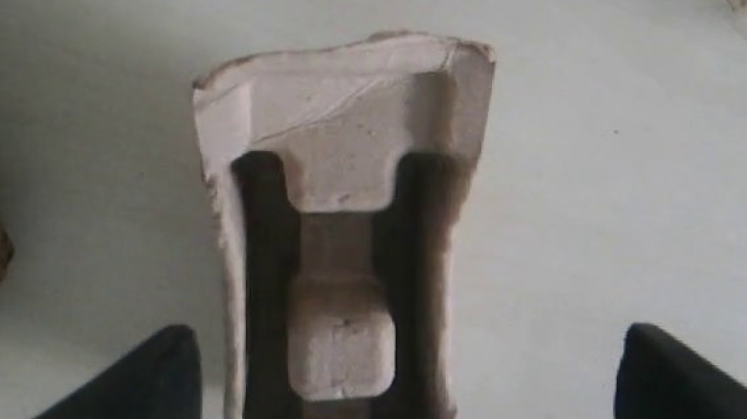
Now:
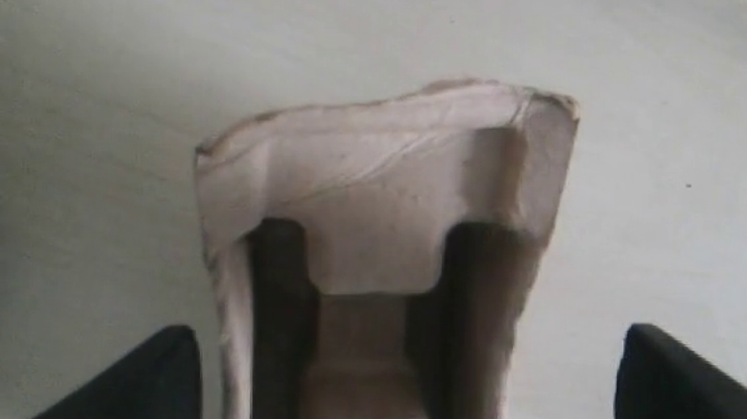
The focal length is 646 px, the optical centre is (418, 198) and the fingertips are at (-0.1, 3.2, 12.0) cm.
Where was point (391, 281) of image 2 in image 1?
[354, 201]
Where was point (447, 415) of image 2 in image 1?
[411, 318]
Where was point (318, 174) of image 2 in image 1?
[290, 111]
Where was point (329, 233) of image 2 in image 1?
[302, 161]
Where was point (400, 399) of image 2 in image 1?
[365, 296]
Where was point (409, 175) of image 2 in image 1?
[364, 113]
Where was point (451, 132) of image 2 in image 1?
[395, 76]
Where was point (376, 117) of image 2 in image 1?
[332, 62]
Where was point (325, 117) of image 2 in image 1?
[291, 61]
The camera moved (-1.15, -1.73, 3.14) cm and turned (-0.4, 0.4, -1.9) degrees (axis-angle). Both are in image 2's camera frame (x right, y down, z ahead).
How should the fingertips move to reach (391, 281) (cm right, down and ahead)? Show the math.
Match in image 1: (354, 201)
Lens distortion: small
Corrected for the turn = (354, 201) rotated by (0.4, -0.4, 1.9) degrees = (349, 194)
Shift in y = 194 − 281 = -87 px
Pixels from centre = 194 − 198 = -4 px
Depth = (focal length × move down − pixels from centre × move ahead) ÷ shift = (646 × (-1.73) − (-4) × 3.14) ÷ (-87) = (-1117.58 − (-12.56)) ÷ (-87) = -1105.02 ÷ (-87) = 12.7 cm
Right of the camera = (x − centre x) × depth ÷ focal length = (391 − 418) × 12.7 ÷ 646 = -0.5 cm
Down from the camera = (y − centre y) × depth ÷ focal length = (281 − 198) × 12.7 ÷ 646 = 1.6 cm
Offset = (right, down, depth) − fingertips = (-0.5, 1.6, 12.7) − (-0.1, 3.2, 12.0) = (-0.4, -1.6, 0.7) cm
Would the fingertips close on that exact spot? maybe
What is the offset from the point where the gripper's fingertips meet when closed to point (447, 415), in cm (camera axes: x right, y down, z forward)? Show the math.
Match in image 1: (411, 318)
Lens distortion: small
Corrected for the turn = (411, 318) rotated by (0.4, -0.4, 1.9) degrees = (403, 313)
Shift in y = 313 − 415 = -102 px
Pixels from centre = 313 − 198 = 115 px
Depth = (focal length × move down − pixels from centre × move ahead) ÷ shift = (646 × (-1.73) − 115 × 3.14) ÷ (-102) = (-1117.58 − 361.1) ÷ (-102) = -1478.68 ÷ (-102) = 14.5 cm
Right of the camera = (x − centre x) × depth ÷ focal length = (447 − 418) × 14.5 ÷ 646 = 0.7 cm
Down from the camera = (y − centre y) × depth ÷ focal length = (415 − 198) × 14.5 ÷ 646 = 4.9 cm
Offset = (right, down, depth) − fingertips = (0.7, 4.9, 14.5) − (-0.1, 3.2, 12.0) = (0.8, 1.7, 2.5) cm
Would the fingertips close on that exact spot? no
